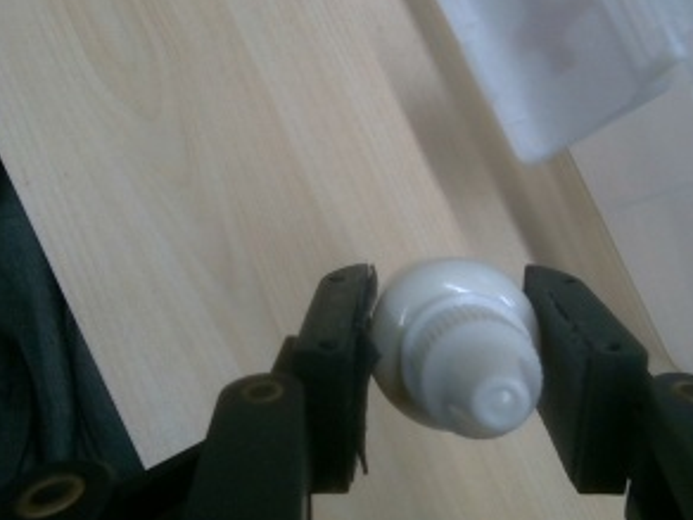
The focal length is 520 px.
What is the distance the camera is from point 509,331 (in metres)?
0.07

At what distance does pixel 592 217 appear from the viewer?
0.21 meters

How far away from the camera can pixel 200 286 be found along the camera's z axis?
217 millimetres

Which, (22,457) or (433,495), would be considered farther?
(22,457)

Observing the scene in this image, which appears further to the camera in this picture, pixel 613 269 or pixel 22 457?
pixel 22 457

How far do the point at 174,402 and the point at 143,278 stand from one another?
5.2 cm

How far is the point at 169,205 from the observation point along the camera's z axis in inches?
8.60

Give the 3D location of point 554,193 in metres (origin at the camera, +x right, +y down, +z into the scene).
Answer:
(0.088, -0.028, 0.211)

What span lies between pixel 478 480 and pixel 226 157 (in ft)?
0.56

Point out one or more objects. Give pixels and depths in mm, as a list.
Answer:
- small white tube (454, 347): 74 mm

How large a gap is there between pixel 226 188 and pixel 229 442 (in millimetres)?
167

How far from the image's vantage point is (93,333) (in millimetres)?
218

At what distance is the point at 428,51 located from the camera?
21.5 cm

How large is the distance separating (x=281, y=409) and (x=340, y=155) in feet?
0.53

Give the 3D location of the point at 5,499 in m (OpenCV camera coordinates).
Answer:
(-0.036, 0.026, 0.058)

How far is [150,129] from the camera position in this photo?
22.0 cm

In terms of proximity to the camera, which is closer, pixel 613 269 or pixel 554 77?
pixel 554 77

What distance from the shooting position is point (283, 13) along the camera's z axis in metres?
0.22
